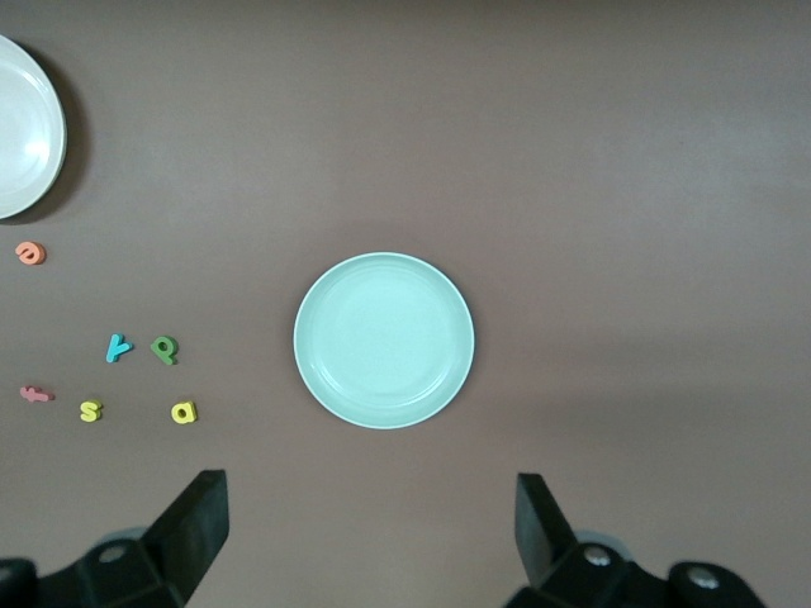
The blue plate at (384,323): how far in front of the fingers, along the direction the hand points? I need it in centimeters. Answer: 39.7 cm.
